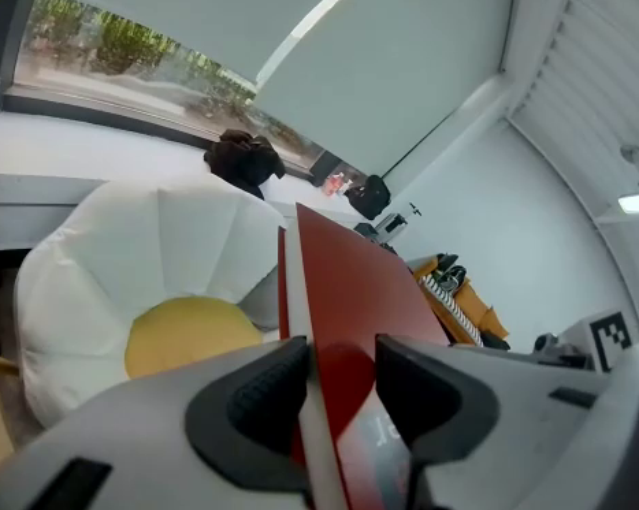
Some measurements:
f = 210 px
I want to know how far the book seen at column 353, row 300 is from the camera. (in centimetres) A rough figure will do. The book seen at column 353, row 300 sits about 13 cm away.
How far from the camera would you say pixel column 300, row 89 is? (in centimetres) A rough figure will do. 69 cm, roughly.
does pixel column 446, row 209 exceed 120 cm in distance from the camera yes
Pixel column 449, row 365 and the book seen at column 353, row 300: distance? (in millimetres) Close to 71 mm.
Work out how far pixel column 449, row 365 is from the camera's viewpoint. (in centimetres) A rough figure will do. Somewhere near 7 cm.
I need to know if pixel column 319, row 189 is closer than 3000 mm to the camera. yes
